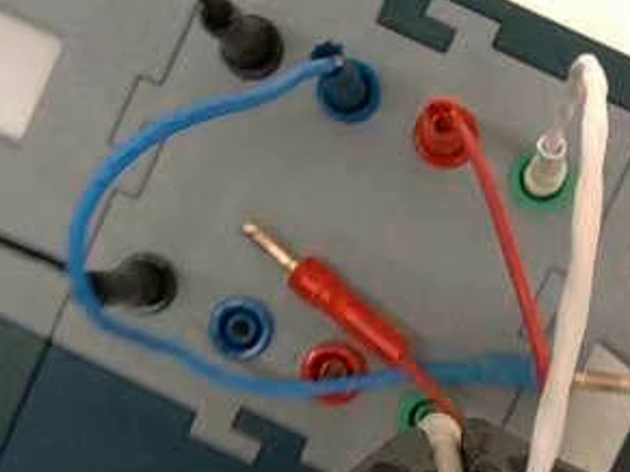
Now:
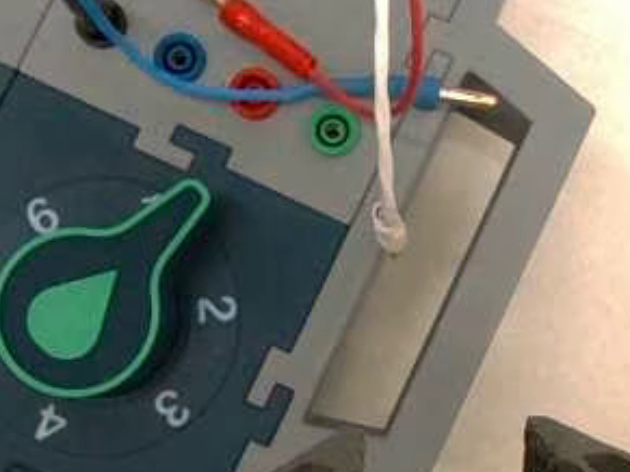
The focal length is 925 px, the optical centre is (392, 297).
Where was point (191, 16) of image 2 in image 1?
[254, 275]
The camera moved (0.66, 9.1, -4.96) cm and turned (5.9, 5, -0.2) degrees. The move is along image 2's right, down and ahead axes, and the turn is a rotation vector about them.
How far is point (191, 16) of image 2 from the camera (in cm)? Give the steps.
In image 1: (254, 275)
Lens distortion: small
Without the rotation = (254, 275) rotated by (-5.9, -5, 0.2) degrees = (169, 370)
Disparity in y = 370 − 16 = 354 px
Pixels from centre = 370 − 297 = 73 px
Depth = (focal length × move down − pixels from centre × move ahead) / disparity = (925 × 9.1 − 73 × (-4.96)) / 354 = (8417.5 − (-362.08)) / 354 = 8779.58 / 354 = 24.8 cm
